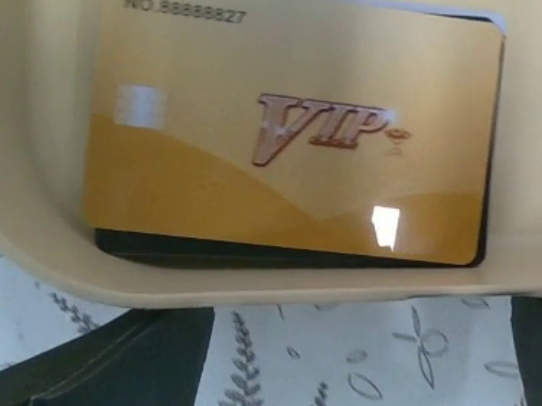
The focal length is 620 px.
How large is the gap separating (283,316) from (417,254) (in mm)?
40

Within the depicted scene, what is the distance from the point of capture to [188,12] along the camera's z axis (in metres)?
0.13

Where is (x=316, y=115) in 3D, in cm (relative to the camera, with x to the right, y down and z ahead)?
(1.0, -1.9, 13.3)

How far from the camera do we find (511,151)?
0.483ft

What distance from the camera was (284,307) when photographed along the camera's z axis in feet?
0.51

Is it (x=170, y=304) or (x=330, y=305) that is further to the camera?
(x=330, y=305)

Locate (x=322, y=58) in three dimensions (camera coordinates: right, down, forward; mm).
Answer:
(11, -31, 133)

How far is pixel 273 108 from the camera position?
13.4 cm

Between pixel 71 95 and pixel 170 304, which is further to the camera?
pixel 71 95

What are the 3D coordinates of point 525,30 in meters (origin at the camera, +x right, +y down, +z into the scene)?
(0.063, -0.043, 0.147)

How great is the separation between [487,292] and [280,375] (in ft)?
0.19

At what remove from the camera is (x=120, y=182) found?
136 millimetres

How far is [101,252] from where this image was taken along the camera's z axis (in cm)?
14.0

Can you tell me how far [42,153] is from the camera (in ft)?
0.49

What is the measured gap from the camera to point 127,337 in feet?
0.35

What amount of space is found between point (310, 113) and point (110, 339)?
0.198ft

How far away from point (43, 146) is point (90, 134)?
0.02 metres

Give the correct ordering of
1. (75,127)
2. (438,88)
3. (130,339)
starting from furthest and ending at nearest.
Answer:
(75,127) > (438,88) > (130,339)

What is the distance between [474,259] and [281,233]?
44 millimetres

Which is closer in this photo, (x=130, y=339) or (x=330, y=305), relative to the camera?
(x=130, y=339)

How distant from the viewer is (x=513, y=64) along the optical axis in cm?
14.7

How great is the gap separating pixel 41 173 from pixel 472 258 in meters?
0.10

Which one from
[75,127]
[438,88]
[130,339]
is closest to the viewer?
[130,339]
